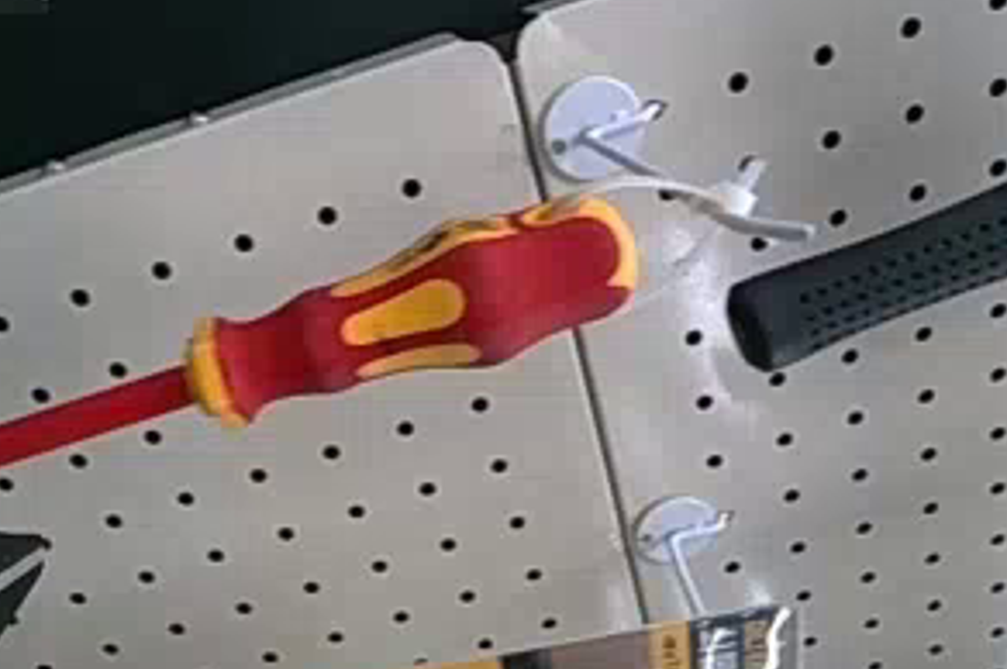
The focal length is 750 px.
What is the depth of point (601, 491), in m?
0.30
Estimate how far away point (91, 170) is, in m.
0.24
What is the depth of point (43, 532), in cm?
28.2
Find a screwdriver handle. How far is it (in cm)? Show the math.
Location: (505, 281)
Edge pixels: (187, 363), (635, 252)
Apparent span = sqrt((635 - 187)**2 + (363 - 252)**2) = 462 px
Real span ~ 9.9 cm
Depth = focal length * real span / apparent span = 750 * 9.9 / 462 = 16.1 cm
